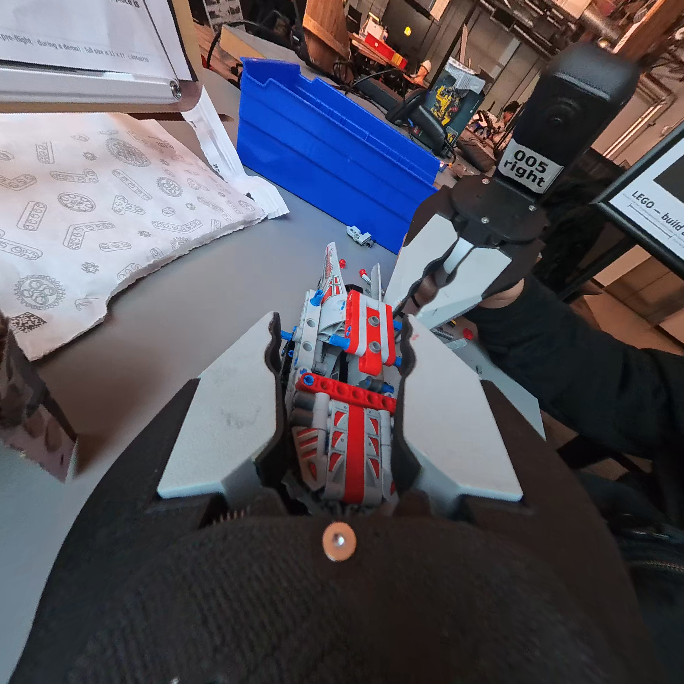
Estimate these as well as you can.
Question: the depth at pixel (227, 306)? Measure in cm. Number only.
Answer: 22.4

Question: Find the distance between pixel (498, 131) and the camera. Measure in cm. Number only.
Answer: 351.8

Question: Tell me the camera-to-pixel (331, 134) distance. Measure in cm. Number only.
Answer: 33.1

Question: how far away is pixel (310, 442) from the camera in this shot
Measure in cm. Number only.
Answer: 11.2

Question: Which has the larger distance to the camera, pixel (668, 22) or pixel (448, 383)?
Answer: pixel (668, 22)

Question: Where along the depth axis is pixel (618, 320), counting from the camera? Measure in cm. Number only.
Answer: 405.5

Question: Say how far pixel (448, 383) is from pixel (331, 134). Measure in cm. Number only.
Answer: 35.2

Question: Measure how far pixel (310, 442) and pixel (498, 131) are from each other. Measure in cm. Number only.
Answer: 471.5

